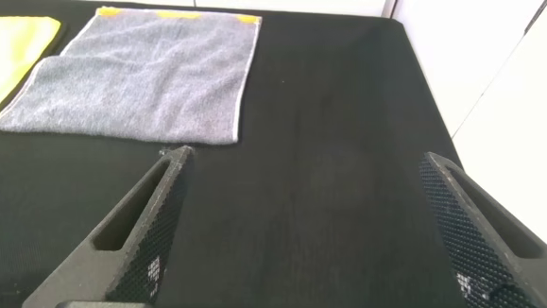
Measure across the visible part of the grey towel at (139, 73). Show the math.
Physical size ≈ 32.6 cm
Endpoints: (36, 66), (244, 81)
Apparent size = √((244 − 36)² + (81 − 66)²) = 209 px
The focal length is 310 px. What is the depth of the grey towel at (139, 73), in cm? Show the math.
Distance from the camera = focal length × physical size / apparent size = 310 × 32.6 / 209 = 48.4 cm
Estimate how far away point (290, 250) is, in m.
0.319
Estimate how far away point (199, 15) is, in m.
0.594
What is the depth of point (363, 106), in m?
0.465
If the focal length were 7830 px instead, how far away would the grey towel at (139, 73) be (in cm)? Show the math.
Distance from the camera = focal length × physical size / apparent size = 7830 × 32.6 / 209 = 1221.3 cm
